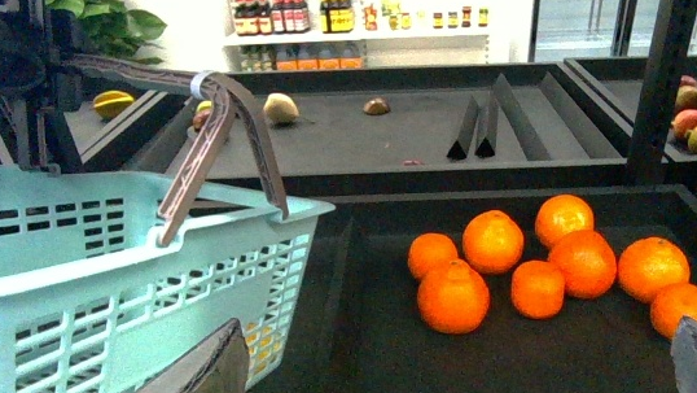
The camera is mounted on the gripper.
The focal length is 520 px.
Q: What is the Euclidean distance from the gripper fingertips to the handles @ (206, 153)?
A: 27.7 cm.
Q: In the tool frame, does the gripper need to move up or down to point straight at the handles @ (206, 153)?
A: Down.
